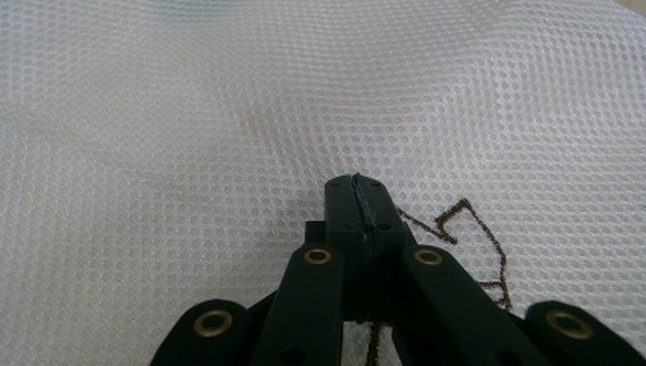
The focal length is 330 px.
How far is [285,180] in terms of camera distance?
4.85 inches

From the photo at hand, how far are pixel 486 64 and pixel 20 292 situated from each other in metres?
0.19

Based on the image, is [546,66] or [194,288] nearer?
[194,288]

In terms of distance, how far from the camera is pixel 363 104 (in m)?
0.13

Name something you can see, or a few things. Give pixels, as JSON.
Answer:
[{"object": "mesh", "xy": [189, 115]}]

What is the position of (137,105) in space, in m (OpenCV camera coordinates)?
(-0.076, -0.032, 0.136)

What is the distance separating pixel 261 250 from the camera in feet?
0.36

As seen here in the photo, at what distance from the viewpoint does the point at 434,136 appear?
4.93 inches

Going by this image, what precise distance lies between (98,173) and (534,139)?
0.17m

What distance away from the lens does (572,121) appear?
131 millimetres

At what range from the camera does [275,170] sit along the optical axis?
125 millimetres

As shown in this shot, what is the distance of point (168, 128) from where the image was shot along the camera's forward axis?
13.1 cm

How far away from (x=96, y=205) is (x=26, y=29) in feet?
0.33

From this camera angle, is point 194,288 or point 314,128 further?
point 314,128

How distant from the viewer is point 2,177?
12.1 centimetres

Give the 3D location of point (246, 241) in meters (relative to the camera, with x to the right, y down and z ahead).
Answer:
(-0.027, 0.020, 0.115)

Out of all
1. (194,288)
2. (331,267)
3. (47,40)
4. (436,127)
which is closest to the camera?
(331,267)
